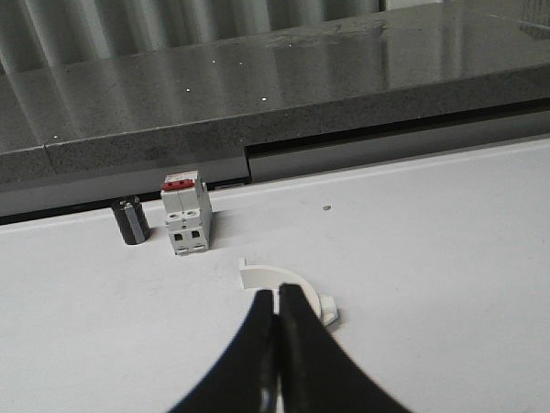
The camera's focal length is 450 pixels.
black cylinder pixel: (131, 221)
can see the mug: No.
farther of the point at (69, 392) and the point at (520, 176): The point at (520, 176).
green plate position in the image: Not in this picture.
